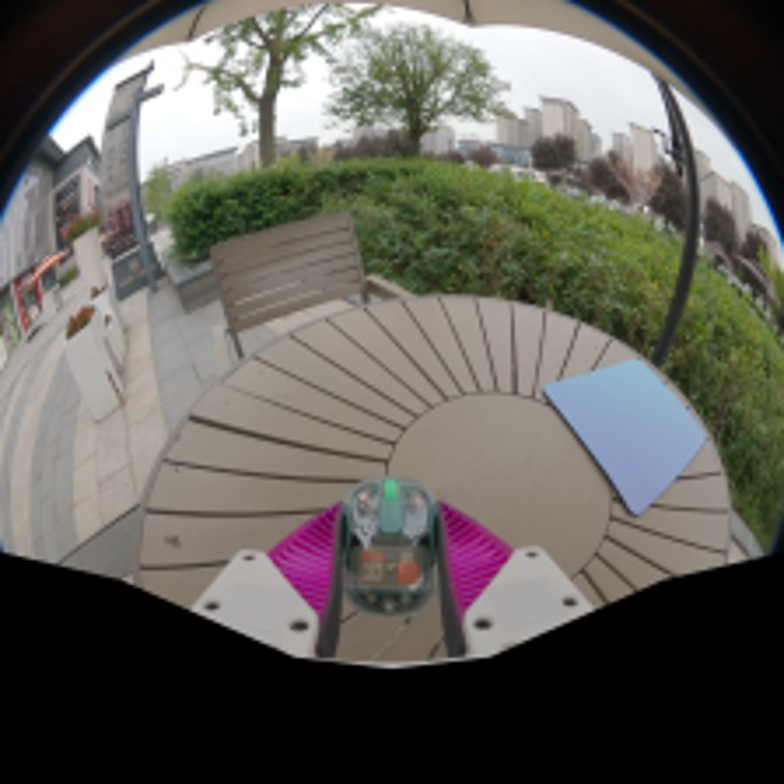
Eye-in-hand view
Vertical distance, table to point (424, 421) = 0 centimetres
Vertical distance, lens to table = 25 centimetres
